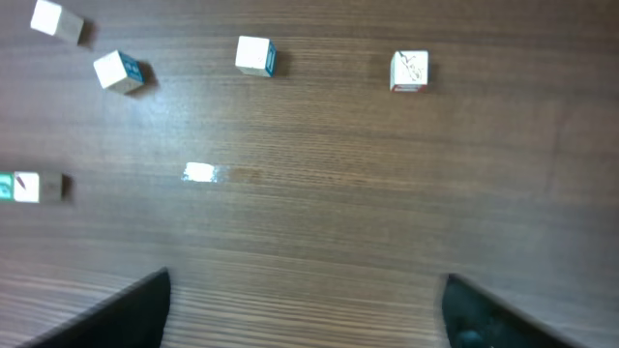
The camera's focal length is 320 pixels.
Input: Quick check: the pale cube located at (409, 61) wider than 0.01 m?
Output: yes
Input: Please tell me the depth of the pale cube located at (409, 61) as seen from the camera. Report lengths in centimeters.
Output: 28.7 cm
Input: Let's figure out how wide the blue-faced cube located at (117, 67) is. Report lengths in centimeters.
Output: 4.0 cm
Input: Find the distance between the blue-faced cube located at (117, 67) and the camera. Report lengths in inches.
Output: 12.4 in
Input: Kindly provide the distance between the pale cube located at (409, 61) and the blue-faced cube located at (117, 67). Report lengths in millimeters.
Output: 288 mm
